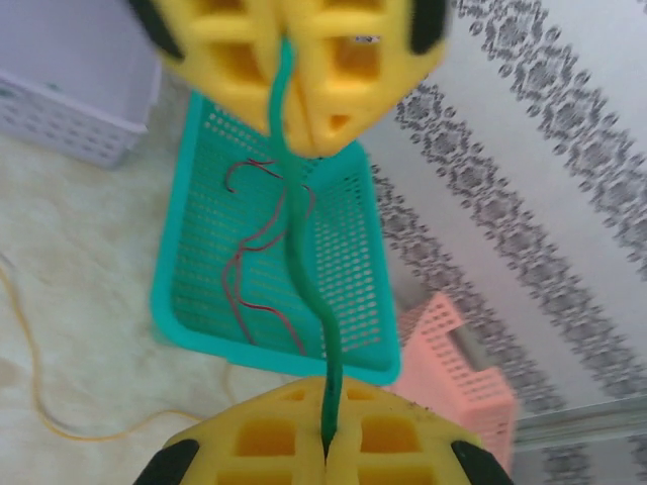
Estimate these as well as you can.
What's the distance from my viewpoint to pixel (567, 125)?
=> 47.3 centimeters
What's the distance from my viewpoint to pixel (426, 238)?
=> 61.9 centimeters
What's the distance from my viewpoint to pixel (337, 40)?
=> 6.4 centimeters
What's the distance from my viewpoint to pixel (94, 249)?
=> 35.8 centimeters
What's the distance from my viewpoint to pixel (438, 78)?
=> 49.9 centimeters
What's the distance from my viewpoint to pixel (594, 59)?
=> 43.2 centimeters
